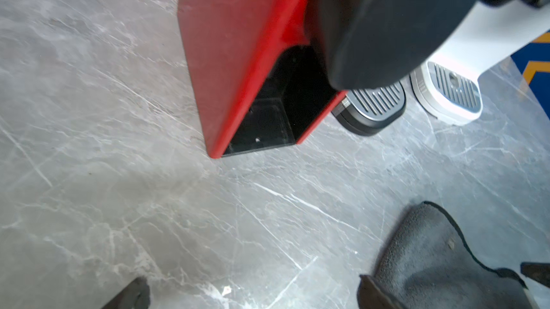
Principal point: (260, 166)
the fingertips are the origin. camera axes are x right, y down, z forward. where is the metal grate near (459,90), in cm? (32.0, -16.0, 24.1)
